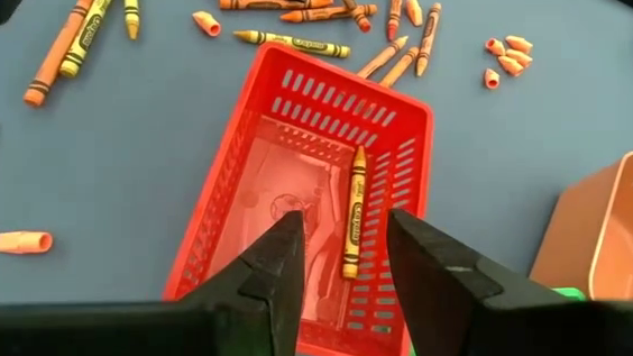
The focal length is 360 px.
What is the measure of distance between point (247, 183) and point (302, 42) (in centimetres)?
12.3

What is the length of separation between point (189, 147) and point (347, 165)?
0.106 meters

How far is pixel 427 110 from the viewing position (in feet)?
0.730

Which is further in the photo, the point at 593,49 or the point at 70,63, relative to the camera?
the point at 593,49

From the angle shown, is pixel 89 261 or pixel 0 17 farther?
pixel 89 261

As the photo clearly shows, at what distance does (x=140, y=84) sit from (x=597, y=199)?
12.57 inches

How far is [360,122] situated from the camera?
24.3 centimetres

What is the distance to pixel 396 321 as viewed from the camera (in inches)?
7.12

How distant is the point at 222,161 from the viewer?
17.2cm

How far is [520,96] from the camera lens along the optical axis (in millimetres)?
346

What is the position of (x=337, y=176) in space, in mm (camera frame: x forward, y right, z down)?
(252, 14, -1)

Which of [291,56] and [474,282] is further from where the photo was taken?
[291,56]

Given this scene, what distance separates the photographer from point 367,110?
23.4cm

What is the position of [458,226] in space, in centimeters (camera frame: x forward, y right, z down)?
(27.2, 10.5, 3.5)

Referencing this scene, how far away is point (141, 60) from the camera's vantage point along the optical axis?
0.775ft

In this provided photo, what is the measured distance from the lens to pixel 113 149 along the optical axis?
0.212 metres

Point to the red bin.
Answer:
(310, 238)

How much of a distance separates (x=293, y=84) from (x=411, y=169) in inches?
3.48
